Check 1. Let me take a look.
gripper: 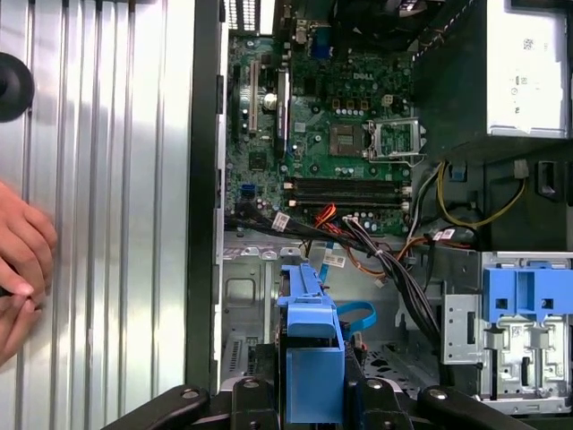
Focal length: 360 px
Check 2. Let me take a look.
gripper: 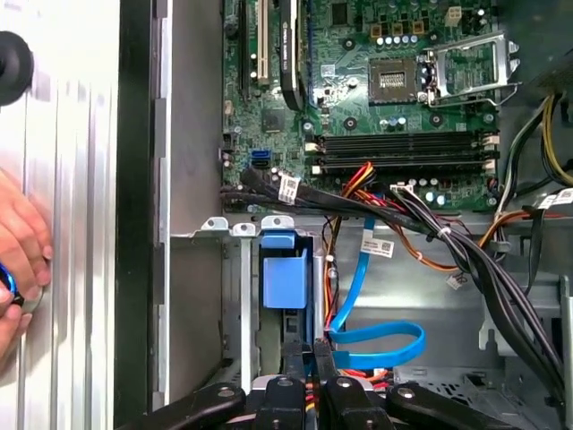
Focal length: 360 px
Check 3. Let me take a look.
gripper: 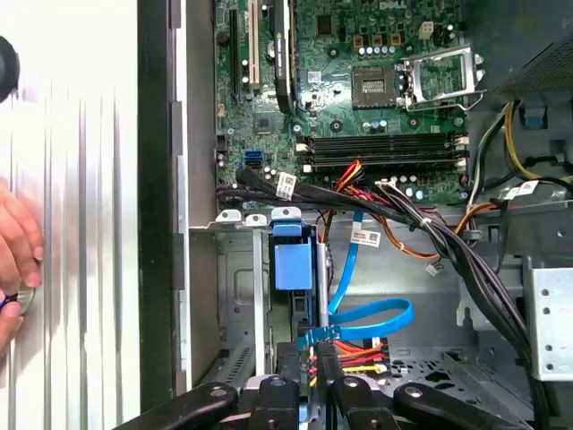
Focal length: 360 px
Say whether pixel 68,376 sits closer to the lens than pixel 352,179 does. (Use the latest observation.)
no
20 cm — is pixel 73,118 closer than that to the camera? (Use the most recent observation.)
no
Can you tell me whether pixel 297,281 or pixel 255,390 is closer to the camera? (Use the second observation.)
pixel 255,390
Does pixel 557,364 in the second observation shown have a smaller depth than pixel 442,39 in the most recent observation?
yes
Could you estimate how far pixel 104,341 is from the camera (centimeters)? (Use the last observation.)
about 37.3 cm
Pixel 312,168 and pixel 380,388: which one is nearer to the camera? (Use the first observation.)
pixel 380,388
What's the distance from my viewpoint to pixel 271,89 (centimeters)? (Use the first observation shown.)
about 43.5 cm
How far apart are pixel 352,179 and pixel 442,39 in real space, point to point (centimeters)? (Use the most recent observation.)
about 18.6 cm
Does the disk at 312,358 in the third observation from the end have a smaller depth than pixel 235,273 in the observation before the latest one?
yes
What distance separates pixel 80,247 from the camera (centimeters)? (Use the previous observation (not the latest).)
about 37.6 cm
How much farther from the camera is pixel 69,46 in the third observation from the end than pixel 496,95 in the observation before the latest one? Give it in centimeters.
14.1 cm
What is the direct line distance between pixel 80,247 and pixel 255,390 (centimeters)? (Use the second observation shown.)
about 33.5 cm
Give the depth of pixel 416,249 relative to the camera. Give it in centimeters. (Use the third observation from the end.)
about 42.7 cm
